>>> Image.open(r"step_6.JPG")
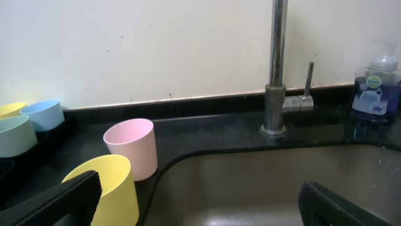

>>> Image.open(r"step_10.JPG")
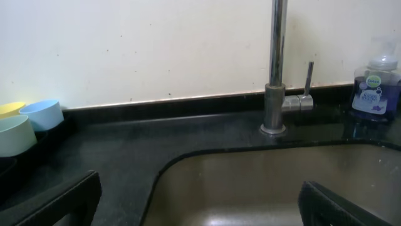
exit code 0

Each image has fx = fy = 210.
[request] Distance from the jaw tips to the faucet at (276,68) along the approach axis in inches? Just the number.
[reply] 11.4
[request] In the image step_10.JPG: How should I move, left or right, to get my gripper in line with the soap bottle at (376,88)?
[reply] right
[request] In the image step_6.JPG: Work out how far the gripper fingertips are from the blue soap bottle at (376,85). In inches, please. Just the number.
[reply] 17.6
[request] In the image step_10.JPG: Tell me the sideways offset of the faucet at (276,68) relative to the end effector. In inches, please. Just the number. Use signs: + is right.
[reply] 5.1
